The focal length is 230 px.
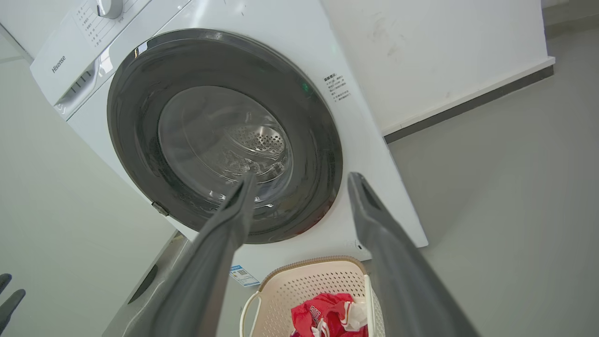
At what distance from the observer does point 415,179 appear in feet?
2.721

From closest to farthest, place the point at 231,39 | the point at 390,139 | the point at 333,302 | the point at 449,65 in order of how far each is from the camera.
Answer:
1. the point at 231,39
2. the point at 333,302
3. the point at 449,65
4. the point at 390,139

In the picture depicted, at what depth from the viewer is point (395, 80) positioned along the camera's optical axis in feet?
3.068

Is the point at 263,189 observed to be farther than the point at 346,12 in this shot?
No

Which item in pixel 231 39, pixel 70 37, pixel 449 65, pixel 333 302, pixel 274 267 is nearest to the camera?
pixel 231 39

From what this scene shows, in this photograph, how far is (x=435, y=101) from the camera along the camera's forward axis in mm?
954

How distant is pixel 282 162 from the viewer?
0.541 metres

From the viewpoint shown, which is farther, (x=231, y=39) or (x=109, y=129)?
(x=109, y=129)

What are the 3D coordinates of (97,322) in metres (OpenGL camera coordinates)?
(-0.874, -0.686, -0.954)

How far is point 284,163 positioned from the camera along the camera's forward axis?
53.8cm

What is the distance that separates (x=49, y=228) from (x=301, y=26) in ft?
4.169

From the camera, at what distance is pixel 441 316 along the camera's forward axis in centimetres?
5.2

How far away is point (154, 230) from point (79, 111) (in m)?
1.010

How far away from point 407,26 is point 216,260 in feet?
3.358

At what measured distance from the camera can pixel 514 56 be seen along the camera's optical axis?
0.832 metres

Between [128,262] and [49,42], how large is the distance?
107.7cm

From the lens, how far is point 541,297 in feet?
1.364

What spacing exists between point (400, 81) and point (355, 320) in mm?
863

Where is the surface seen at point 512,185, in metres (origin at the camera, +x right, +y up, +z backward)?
(0.597, -0.055, -0.619)

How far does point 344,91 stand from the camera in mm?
398

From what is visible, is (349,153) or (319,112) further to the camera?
(349,153)

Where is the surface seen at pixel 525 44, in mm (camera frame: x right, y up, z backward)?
(844, 451, -806)

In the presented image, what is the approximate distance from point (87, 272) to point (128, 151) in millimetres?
892
